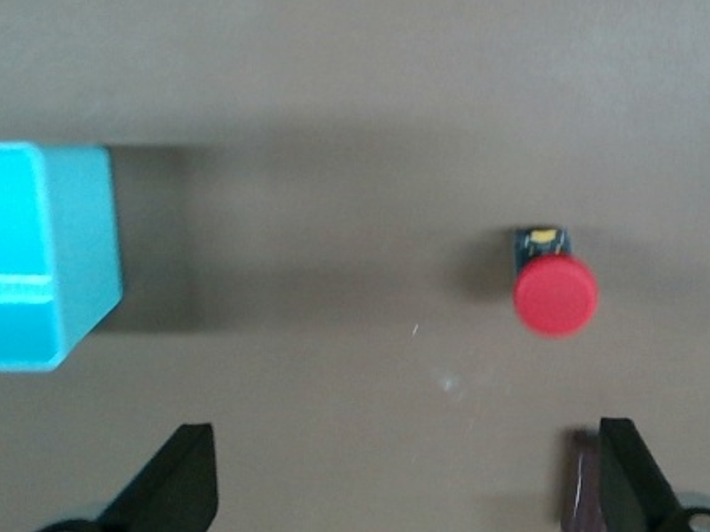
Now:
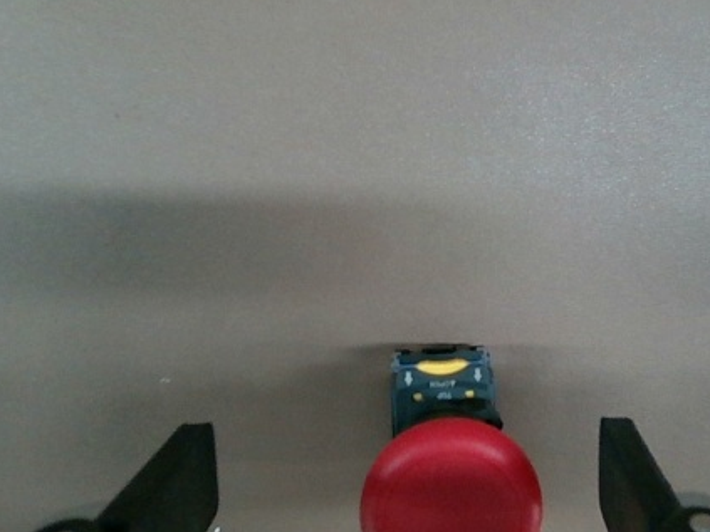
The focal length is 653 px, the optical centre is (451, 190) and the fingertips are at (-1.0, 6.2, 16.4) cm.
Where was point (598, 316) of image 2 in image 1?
[628, 209]
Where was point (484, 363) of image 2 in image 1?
[566, 234]
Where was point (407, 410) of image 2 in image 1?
[527, 258]
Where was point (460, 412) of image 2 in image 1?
[555, 255]
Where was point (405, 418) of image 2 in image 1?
[525, 260]
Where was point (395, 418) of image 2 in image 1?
[519, 263]
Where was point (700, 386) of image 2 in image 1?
[688, 251]
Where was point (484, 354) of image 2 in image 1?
[565, 230]
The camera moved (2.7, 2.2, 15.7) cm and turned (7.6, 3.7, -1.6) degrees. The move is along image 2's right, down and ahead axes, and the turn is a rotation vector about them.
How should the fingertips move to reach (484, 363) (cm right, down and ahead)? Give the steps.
In image 1: (566, 234)
Lens distortion: small
Without the rotation = (566, 234) rotated by (-7.6, -3.7, 1.6) degrees = (522, 324)
Parallax in y = 324 − 363 = -39 px
Pixels from centre = 324 − 190 = 134 px
Depth = (focal length × move down − pixels from centre × move ahead) ÷ parallax = (653 × 2.2 − 134 × 15.7) ÷ (-39) = (1436.6 − 2103.8) ÷ (-39) = -667.2 ÷ (-39) = 17.1 cm
Right of the camera = (x − centre x) × depth ÷ focal length = (484 − 451) × 17.1 ÷ 653 = 0.9 cm
Down from the camera = (y − centre y) × depth ÷ focal length = (363 − 190) × 17.1 ÷ 653 = 4.5 cm
Offset = (right, down, depth) − fingertips = (0.9, 4.5, 17.1) − (-1.0, 6.2, 16.4) = (1.9, -1.7, 0.7) cm
Between the fingers? maybe
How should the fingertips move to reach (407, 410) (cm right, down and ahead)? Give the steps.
In image 1: (527, 258)
Lens distortion: small
Without the rotation = (527, 258) rotated by (-7.6, -3.7, 1.6) degrees = (483, 348)
Parallax in x = 483 − 407 = 76 px
Pixels from centre = 483 − 451 = 32 px
Depth = (focal length × move right − pixels from centre × move ahead) ÷ parallax = (653 × 2.7 − 32 × 15.7) ÷ 76 = (1763.1 − 502.4) ÷ 76 = 1260.7 ÷ 76 = 16.6 cm
Right of the camera = (x − centre x) × depth ÷ focal length = (407 − 451) × 16.6 ÷ 653 = -1.1 cm
Down from the camera = (y − centre y) × depth ÷ focal length = (410 − 190) × 16.6 ÷ 653 = 5.6 cm
Offset = (right, down, depth) − fingertips = (-1.1, 5.6, 16.6) − (-1.0, 6.2, 16.4) = (-0.1, -0.6, 0.2) cm
Between the fingers? yes
